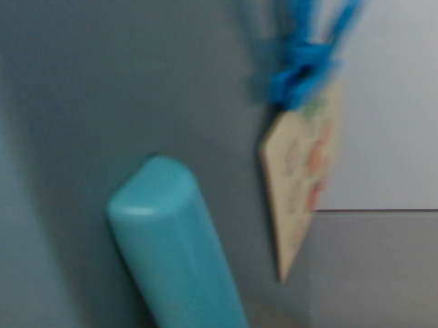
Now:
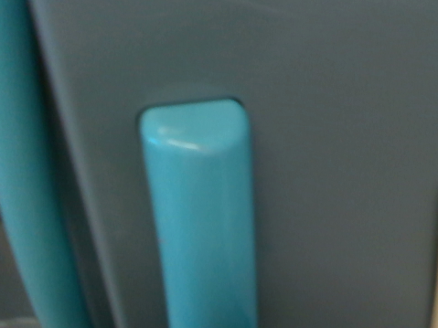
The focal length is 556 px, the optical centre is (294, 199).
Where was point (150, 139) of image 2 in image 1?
moved
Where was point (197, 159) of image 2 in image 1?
moved
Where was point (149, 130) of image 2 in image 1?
moved
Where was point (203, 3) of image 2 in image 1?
out of view
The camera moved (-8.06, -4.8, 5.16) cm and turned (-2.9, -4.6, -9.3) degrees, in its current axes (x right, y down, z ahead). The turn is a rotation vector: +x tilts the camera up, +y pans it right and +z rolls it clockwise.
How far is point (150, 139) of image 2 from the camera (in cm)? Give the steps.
Match in image 1: it moved, so can't triangulate
Depth by eye ≈ 11.1 cm
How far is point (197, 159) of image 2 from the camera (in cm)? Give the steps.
Match in image 1: it moved, so can't triangulate
Depth by eye ≈ 11.0 cm
